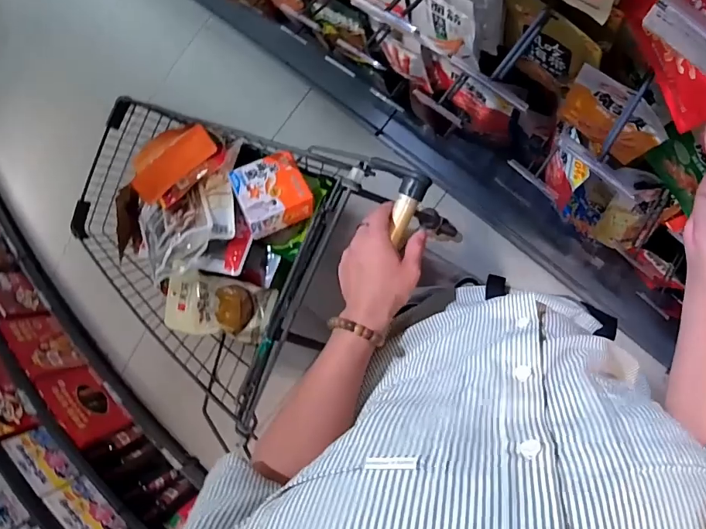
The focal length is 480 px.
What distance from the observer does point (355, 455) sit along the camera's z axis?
0.272 m

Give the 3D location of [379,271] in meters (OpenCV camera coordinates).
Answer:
(0.029, 0.008, 0.521)

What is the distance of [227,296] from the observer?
2.983ft

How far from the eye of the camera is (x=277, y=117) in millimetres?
1620

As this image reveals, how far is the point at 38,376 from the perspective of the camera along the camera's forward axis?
1497 millimetres

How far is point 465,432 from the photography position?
277mm

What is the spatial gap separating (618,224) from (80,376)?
1902 mm

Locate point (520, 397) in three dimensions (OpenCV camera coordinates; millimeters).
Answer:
(116, 96, 314)

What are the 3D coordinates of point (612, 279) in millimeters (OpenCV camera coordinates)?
(739, 57, 1220)

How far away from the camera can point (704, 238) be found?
0.334 m

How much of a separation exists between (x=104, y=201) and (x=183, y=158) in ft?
1.146

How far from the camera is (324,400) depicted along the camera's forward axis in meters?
0.489

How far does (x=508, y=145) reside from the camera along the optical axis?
4.030ft

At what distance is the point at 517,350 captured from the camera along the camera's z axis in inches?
14.89
